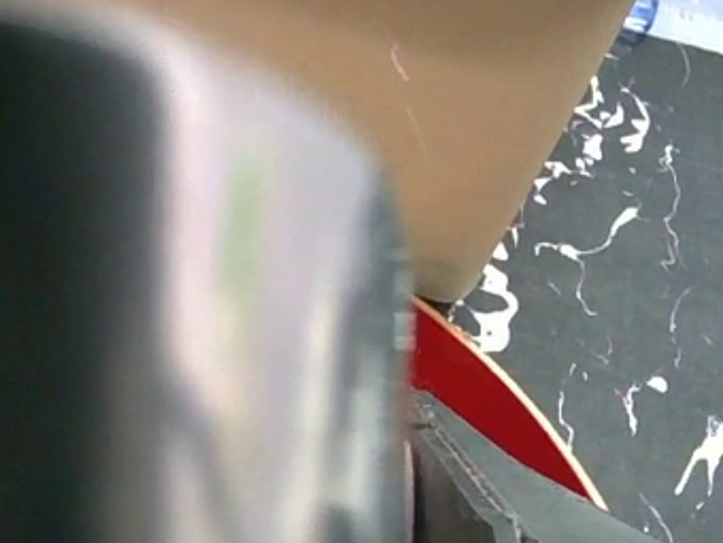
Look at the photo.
- Is point [549, 437] less than 110 mm away from where the picture was taken?
a) Yes
b) No
- b
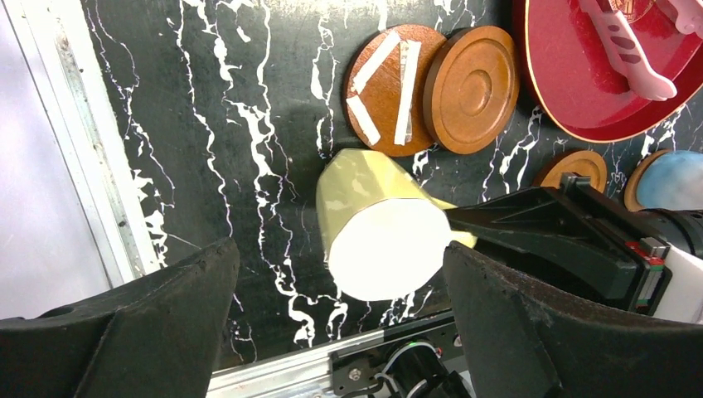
- Is point [454, 187] less than 200 mm away from where the picture was taken?
a) No
b) Yes
- a
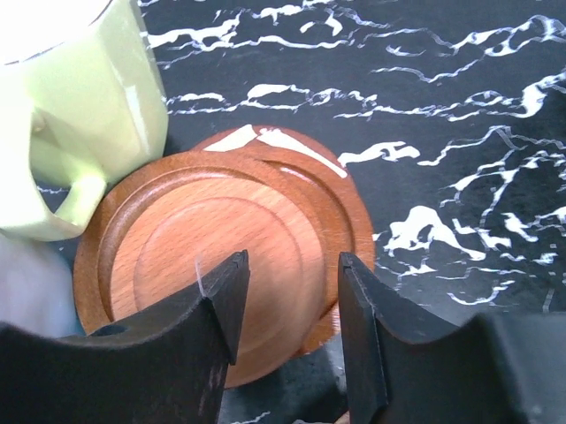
- Is point [495, 198] less than 400 mm away from where the picture was taken?
a) No
b) Yes
- b
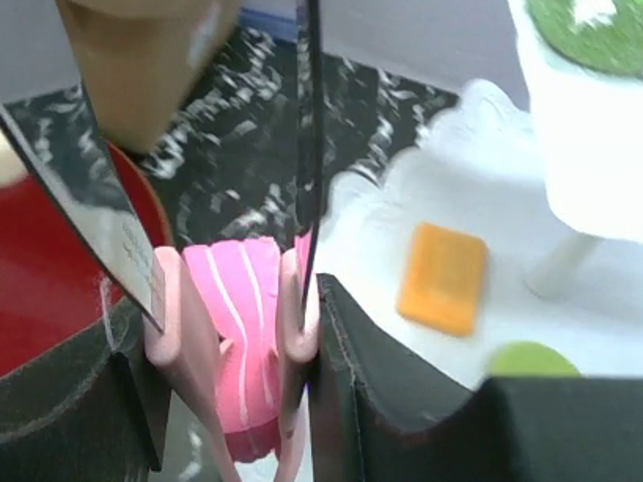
- Is point [620, 261] less than 220 mm away from where the picture was taken?
a) No
b) Yes
- a
